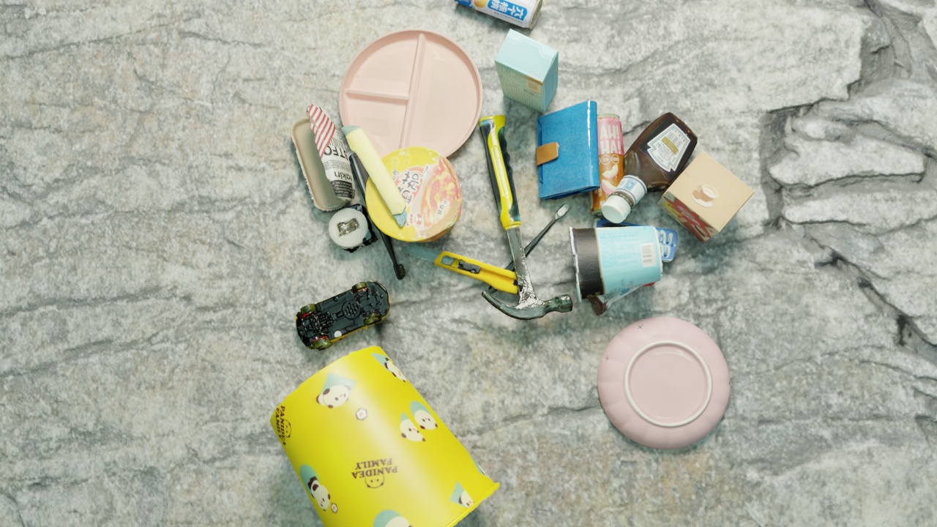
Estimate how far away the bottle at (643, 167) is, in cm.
97.4
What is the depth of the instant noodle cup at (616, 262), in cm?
95.6
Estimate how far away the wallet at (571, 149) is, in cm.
100.5
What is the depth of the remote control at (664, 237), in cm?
100.8
